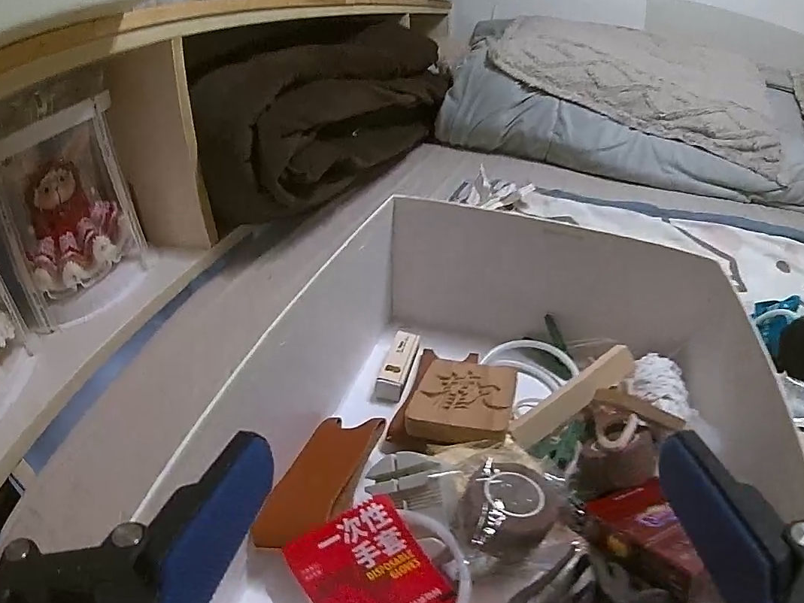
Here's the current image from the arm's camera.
For a loop over y counting down from height-1 in top-left-origin pixel coordinates, which is reached first, the red glove packet seen at (369, 568) or the carved wooden block seen at (463, 395)?
The red glove packet
Assuming the red glove packet seen at (369, 568) and the carved wooden block seen at (463, 395) were identical in real size, which would cover more pixels, the red glove packet seen at (369, 568) or the carved wooden block seen at (463, 395)?
The red glove packet
The white open box seen at (565, 271) would linger in the frame longest under a pan in which direction, left or right?
Right
